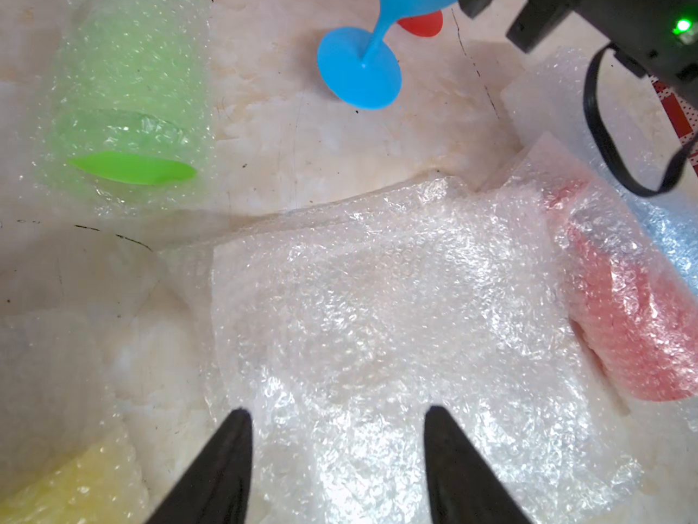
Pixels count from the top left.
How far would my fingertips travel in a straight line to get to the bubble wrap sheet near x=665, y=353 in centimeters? 31.4
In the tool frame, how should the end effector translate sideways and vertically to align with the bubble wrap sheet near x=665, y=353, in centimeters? 25.1 right and 12.3 down
